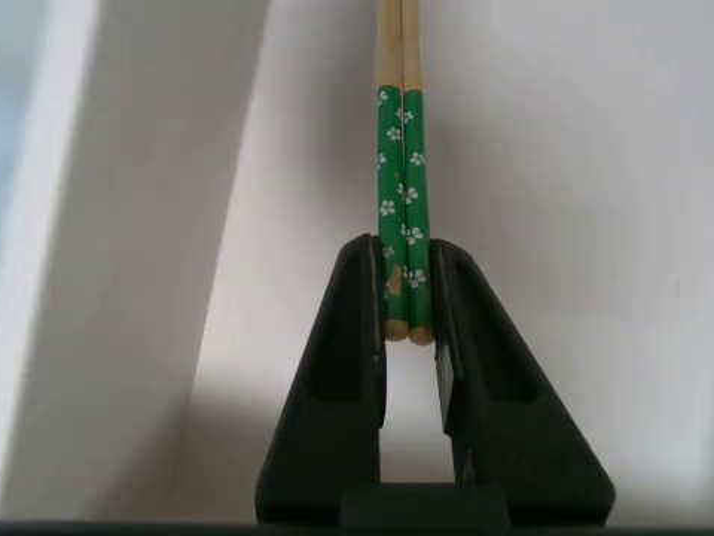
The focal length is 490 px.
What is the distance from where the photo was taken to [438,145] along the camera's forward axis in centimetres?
26.1

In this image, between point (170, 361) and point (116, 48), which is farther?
point (170, 361)

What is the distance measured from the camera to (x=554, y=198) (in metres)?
0.253

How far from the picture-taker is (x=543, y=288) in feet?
0.836

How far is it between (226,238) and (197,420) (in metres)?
0.114

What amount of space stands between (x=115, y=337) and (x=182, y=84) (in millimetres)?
110

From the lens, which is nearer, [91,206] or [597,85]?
[91,206]

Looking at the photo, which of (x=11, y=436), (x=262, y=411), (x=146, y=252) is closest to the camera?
(x=11, y=436)

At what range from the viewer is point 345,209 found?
0.265 m

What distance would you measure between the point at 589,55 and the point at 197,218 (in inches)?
8.71

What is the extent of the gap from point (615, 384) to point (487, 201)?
0.387ft

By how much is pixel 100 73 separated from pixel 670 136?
0.848 feet

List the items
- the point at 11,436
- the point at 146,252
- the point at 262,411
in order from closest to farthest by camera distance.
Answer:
the point at 11,436
the point at 146,252
the point at 262,411

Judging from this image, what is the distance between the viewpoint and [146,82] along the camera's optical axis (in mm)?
181

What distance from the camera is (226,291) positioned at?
29.2cm

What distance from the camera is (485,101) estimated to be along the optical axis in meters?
0.256

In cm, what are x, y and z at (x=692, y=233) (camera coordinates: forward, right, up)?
(24.0, 17.1, 1.8)

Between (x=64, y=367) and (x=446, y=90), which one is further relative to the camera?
(x=446, y=90)

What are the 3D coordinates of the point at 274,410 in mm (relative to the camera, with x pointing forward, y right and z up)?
(293, -50, -86)

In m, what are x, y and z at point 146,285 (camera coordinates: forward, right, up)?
(0.215, -0.093, -0.007)

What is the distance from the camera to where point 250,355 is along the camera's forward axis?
29.2cm

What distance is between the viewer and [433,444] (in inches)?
10.62
